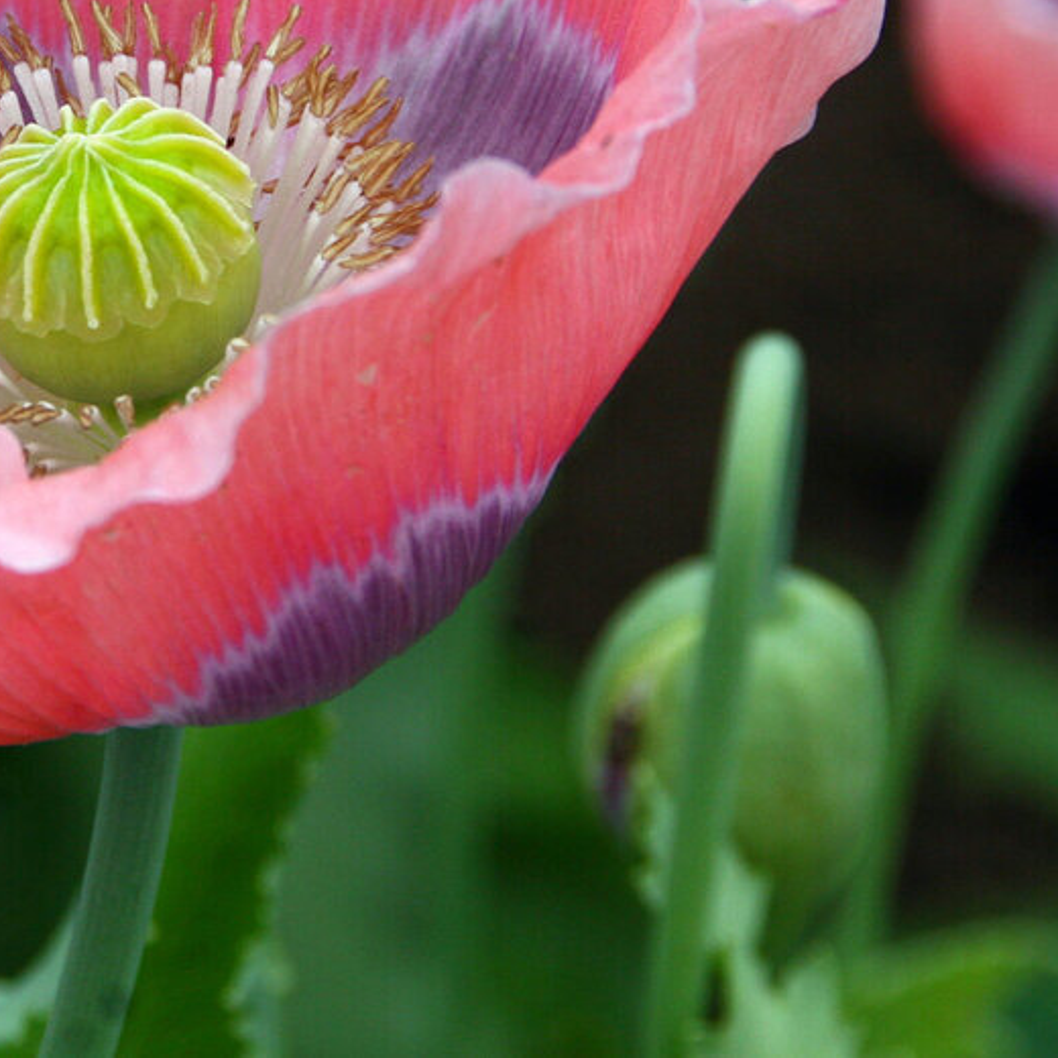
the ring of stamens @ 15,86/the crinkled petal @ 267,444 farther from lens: the ring of stamens
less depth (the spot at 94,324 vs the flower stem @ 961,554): the spot at 94,324
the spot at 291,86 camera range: 0.278 m
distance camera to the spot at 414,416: 0.215 m
